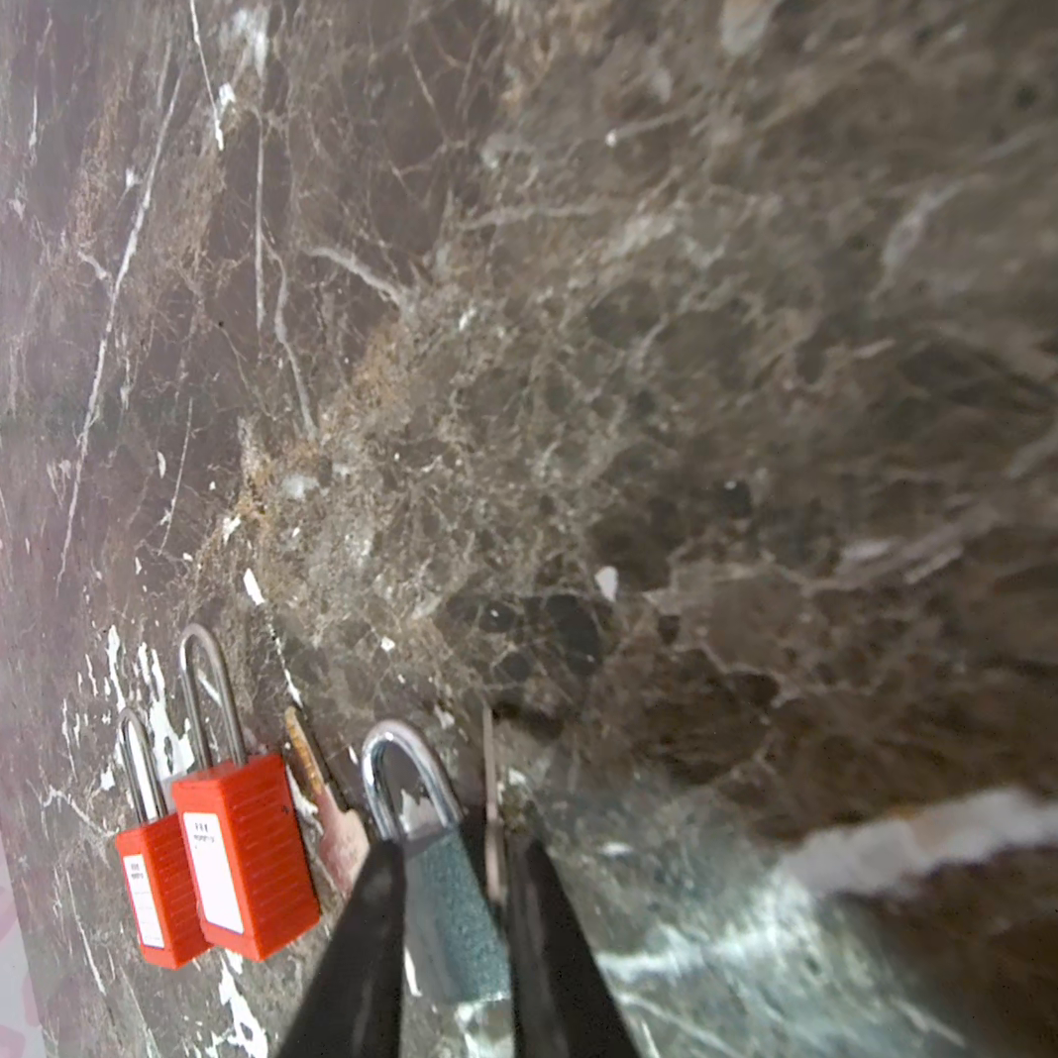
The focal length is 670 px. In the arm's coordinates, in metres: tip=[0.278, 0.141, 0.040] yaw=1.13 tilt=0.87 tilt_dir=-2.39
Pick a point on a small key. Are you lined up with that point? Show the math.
Small key: pixel (488, 776)
Going straight down, the gripper lands at: (578, 785)
Error right in the image ≈ -0.021 m
Error up in the image ≈ -0.007 m
Image right, in the arm's axes = (cos(yaw), sin(yaw)) = (cos(1.13), sin(1.13)) = (0.427, 0.904)
Image up, in the arm's axes = (-sin(yaw), cos(yaw)) = (-0.904, 0.427)
Move = error right × image right + error up × image up = -0.021 × (0.427, 0.904) + (-0.007) × (-0.904, 0.427) = (-0.003, -0.022) m
New position = tip + move = (0.278, 0.141) + (-0.003, -0.022) = (0.275, 0.119) m
Length of the move = √((-0.003)² + (-0.022)²) = 0.022 m
Lined up (within 0.02 m)? 0.022 ≥ 0.02, so no
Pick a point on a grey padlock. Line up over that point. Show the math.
Grey padlock: pixel (457, 919)
Going straight down, the gripper lands at: (578, 785)
Error right in the image ≈ -0.018 m
Error up in the image ≈ -0.028 m
Image right, in the arm's axes = (cos(yaw), sin(yaw)) = (cos(1.13), sin(1.13)) = (0.427, 0.904)
Image up, in the arm's axes = (-sin(yaw), cos(yaw)) = (-0.904, 0.427)
Move = error right × image right + error up × image up = -0.018 × (0.427, 0.904) + (-0.028) × (-0.904, 0.427) = (0.018, -0.028) m
New position = tip + move = (0.278, 0.141) + (0.018, -0.028) = (0.296, 0.113) m
Length of the move = √(0.018² + (-0.028)²) = 0.033 m
Already lined up (within 0.02 m)? 0.033 ≥ 0.02, so no
